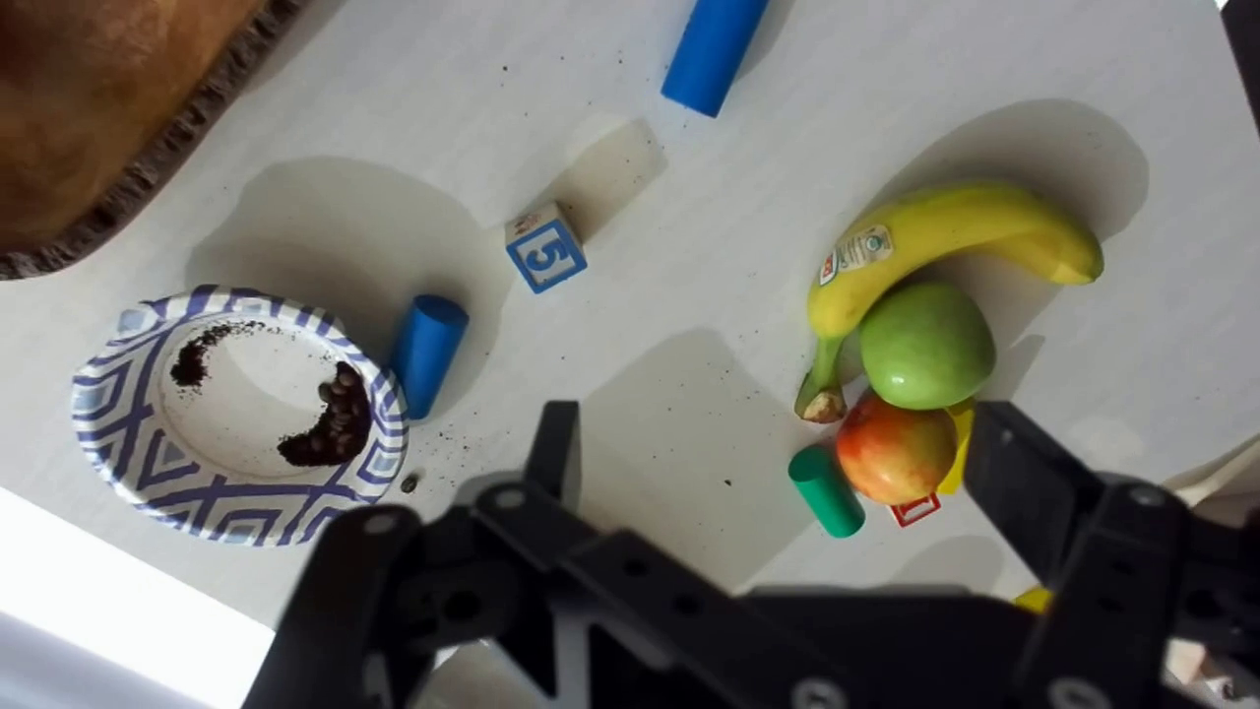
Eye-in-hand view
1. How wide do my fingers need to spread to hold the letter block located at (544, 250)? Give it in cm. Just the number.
3
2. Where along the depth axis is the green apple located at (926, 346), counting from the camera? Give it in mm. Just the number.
380
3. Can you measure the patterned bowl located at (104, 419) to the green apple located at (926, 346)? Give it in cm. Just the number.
41
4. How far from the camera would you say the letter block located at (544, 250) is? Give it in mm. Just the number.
347
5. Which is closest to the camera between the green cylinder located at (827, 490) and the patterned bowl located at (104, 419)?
patterned bowl
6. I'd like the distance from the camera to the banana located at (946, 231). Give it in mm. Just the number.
373
